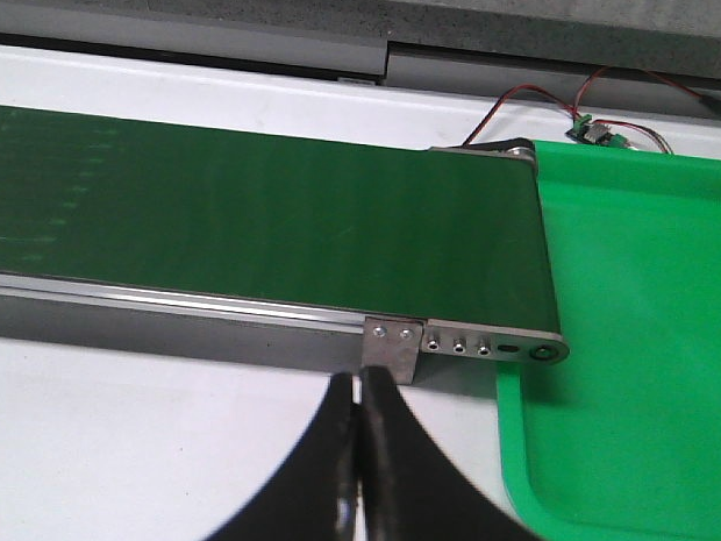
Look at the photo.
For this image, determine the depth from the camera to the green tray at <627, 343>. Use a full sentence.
The green tray at <627, 343> sits 391mm from the camera.

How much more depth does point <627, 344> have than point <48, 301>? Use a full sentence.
The distance from the camera to point <627, 344> minus the distance to point <48, 301> comes out to 57mm.

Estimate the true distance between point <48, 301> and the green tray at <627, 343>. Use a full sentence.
The straight-line distance between point <48, 301> and the green tray at <627, 343> is 366mm.

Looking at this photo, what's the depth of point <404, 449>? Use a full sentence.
The scene depth at point <404, 449> is 82mm.

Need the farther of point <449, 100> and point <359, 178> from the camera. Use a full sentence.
Comparing how far point <449, 100> and point <359, 178> are from the camera, the farther is point <449, 100>.

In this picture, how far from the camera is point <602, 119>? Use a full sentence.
Looking through the camera, point <602, 119> is about 561mm away.

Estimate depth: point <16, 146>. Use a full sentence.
From where the picture was taken, point <16, 146> is about 382mm away.

